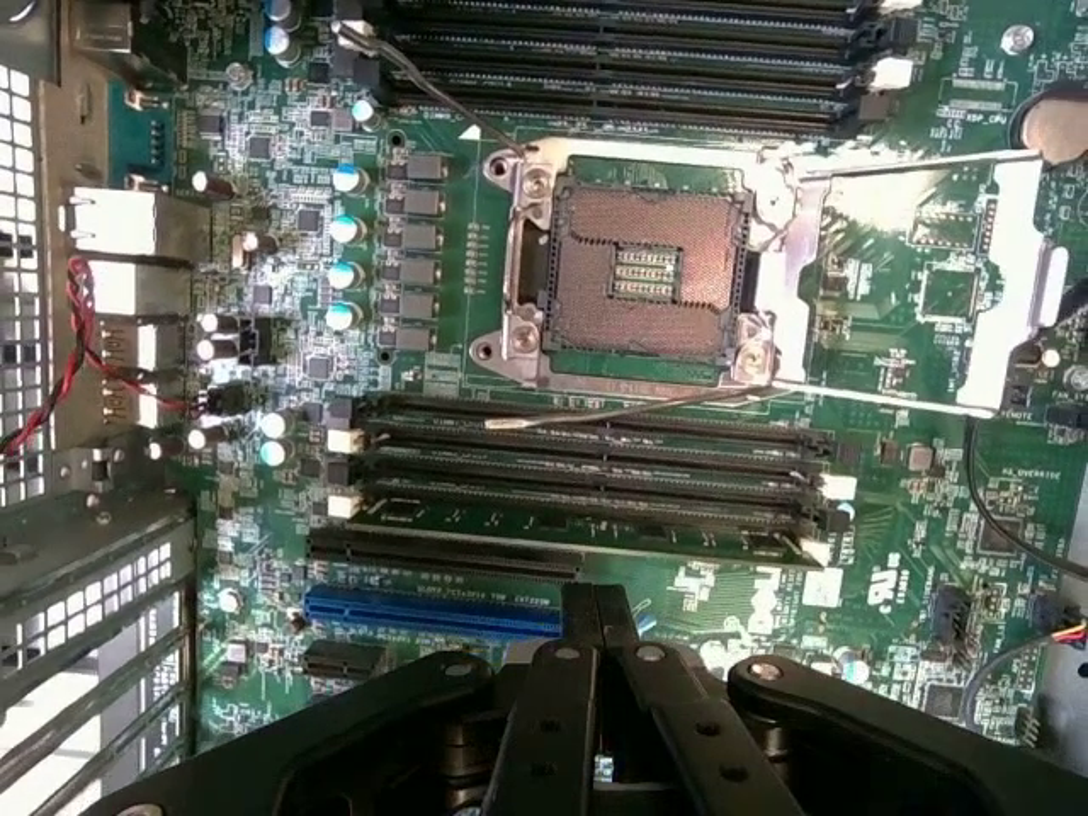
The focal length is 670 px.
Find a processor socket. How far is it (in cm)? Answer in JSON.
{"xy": [640, 272], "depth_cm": 20.4}
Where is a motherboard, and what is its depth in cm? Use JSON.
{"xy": [714, 101], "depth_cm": 19.6}
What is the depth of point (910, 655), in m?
0.219
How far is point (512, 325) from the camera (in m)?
0.205
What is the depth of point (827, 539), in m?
0.201
